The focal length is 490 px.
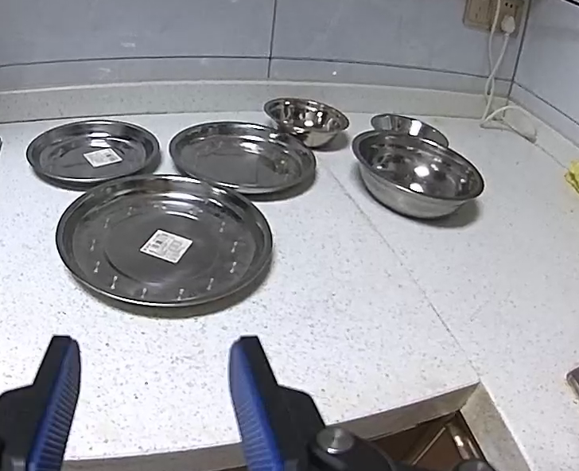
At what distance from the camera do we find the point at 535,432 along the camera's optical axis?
14.21 inches

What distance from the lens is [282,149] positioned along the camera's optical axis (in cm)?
66.6

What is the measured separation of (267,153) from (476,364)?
39.7 cm

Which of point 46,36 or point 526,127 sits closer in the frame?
point 46,36

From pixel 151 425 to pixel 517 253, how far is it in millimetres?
482

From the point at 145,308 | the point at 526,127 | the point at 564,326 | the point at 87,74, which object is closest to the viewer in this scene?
the point at 145,308

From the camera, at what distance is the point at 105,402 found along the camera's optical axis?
31.6 cm

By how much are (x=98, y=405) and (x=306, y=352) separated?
17.1cm

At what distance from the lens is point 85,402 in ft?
1.020

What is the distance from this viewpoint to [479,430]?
393 millimetres

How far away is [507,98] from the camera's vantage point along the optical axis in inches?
39.52

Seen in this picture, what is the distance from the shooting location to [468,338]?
441 millimetres

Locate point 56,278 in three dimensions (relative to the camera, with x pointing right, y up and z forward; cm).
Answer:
(-20.8, -4.1, 40.3)

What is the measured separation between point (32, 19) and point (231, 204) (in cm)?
40.7

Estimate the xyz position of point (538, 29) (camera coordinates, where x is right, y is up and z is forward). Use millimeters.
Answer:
(564, 416, 885)

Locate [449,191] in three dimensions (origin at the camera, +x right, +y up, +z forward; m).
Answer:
(0.218, 0.056, 0.630)

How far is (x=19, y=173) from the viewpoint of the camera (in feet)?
1.743

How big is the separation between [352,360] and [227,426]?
124mm

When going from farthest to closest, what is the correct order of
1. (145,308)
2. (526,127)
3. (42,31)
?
(526,127) > (42,31) > (145,308)

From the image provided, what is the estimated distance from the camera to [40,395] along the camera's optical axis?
8.4 centimetres

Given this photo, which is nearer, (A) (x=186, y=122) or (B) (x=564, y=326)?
(B) (x=564, y=326)

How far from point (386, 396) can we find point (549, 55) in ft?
2.799

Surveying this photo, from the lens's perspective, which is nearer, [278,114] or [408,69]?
[278,114]
